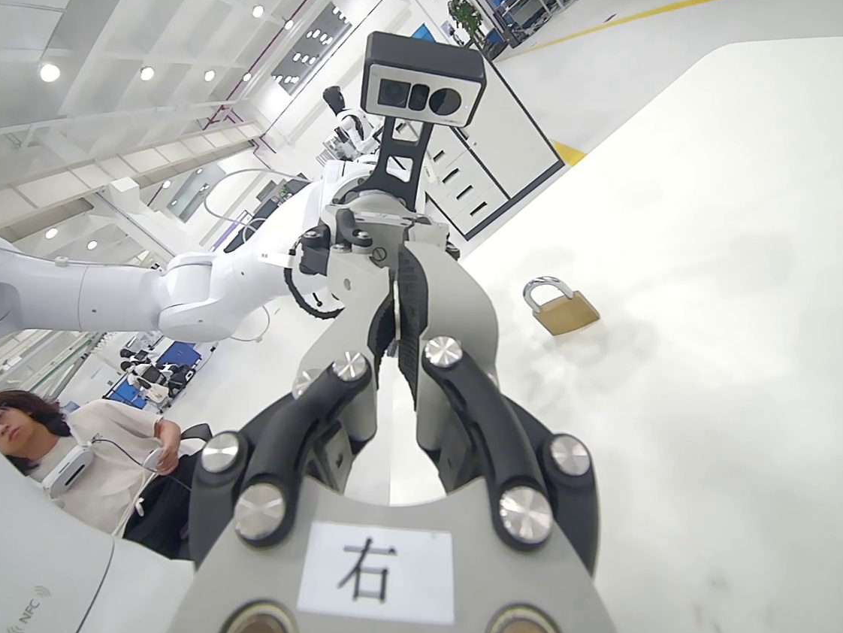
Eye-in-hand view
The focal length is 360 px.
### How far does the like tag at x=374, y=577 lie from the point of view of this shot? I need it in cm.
roughly 5 cm

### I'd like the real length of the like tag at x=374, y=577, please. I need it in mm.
roughly 22 mm

